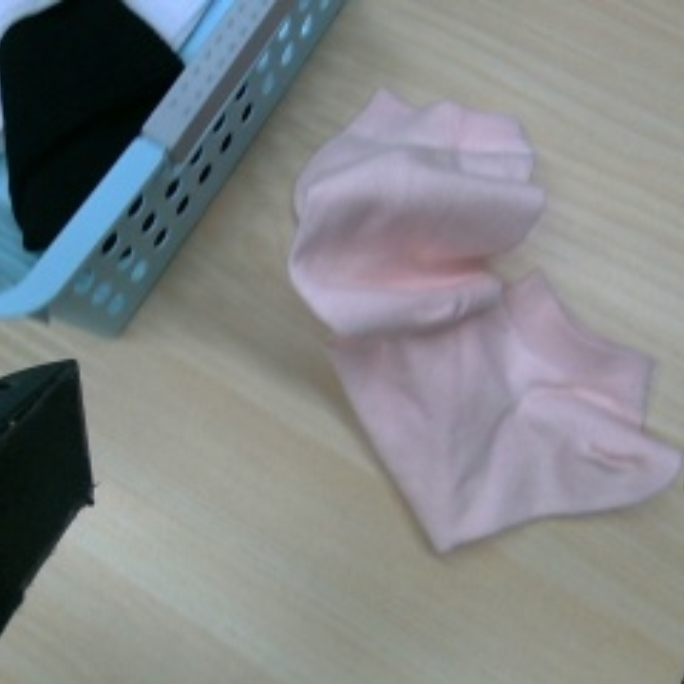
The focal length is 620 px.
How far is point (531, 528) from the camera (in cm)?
23.0
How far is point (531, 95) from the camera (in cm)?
26.3
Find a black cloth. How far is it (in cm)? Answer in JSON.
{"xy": [89, 64], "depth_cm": 24.8}
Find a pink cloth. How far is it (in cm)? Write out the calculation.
Pixel: (497, 397)
Endpoints: (354, 121), (574, 514)
Apparent size = √((574 - 354)² + (514 - 121)²) = 450 px
True size ≈ 18.0 cm
Distance from the camera = focal length · true size / apparent size = 620 · 18.0 / 450 = 24.8 cm
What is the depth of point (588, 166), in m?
0.256
